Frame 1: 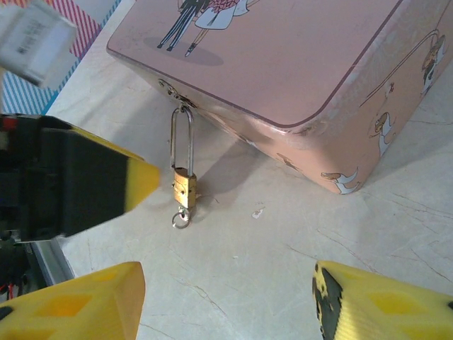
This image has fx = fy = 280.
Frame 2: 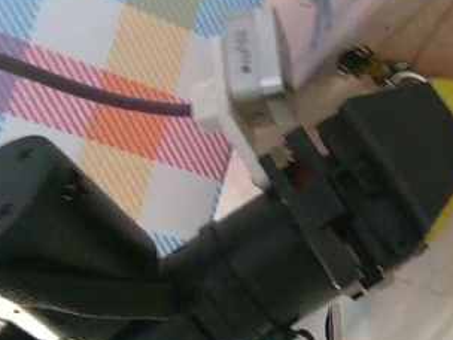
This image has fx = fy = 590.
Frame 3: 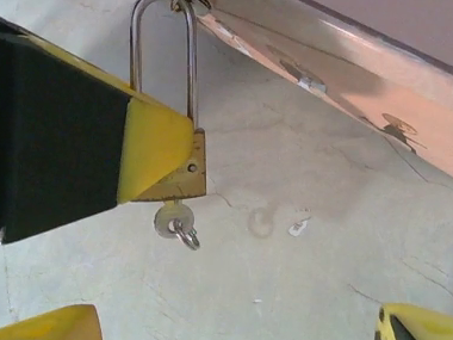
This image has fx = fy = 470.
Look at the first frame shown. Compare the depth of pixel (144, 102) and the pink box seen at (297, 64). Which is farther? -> pixel (144, 102)
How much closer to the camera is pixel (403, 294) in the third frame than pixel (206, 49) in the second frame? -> 63cm
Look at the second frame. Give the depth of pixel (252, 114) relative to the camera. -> 25cm
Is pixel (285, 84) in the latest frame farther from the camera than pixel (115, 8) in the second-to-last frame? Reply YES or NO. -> NO
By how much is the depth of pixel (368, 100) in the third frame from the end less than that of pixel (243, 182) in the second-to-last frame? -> 51cm
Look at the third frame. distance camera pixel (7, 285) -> 29cm
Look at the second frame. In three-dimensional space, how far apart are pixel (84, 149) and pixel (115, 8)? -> 18cm
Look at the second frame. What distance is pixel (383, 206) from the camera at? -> 22cm
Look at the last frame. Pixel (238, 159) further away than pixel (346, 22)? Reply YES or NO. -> YES
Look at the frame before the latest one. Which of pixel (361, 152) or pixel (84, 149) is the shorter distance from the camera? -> pixel (361, 152)
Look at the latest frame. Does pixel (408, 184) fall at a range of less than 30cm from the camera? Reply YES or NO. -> YES
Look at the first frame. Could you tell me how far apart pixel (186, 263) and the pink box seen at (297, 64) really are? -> 17cm
